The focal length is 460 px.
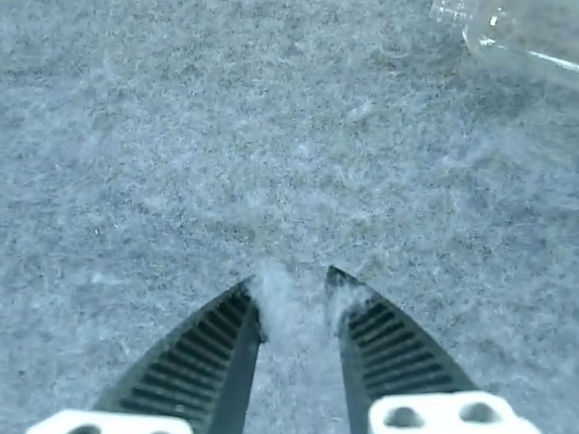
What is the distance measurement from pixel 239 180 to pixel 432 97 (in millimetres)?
93

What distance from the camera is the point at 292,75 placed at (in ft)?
0.69

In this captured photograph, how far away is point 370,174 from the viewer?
19.6 cm

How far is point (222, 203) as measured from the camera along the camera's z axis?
0.652ft

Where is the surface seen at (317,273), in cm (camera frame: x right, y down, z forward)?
(1.2, 2.3, 18.8)

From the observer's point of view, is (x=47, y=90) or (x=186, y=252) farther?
(x=47, y=90)

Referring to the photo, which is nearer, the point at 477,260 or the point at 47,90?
the point at 477,260

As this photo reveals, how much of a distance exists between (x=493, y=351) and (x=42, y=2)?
26.6 cm

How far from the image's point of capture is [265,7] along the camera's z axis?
0.22m

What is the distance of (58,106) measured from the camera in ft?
0.71

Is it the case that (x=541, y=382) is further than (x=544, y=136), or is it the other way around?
(x=544, y=136)

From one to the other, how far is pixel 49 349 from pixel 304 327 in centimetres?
10.6

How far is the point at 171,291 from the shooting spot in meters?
0.19

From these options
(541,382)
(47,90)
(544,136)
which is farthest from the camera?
(47,90)

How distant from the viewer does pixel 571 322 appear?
17.5 centimetres

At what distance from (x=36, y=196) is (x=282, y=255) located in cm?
11.5

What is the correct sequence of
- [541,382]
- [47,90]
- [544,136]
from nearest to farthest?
[541,382]
[544,136]
[47,90]

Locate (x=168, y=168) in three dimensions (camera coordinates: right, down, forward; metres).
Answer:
(-0.054, -0.022, 0.205)

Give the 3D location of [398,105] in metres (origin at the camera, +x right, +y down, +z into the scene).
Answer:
(0.049, -0.050, 0.203)

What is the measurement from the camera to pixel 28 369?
0.618 feet

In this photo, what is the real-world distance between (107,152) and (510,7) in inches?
7.76

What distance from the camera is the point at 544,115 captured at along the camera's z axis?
19.7 cm

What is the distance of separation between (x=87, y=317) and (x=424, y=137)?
6.39 inches
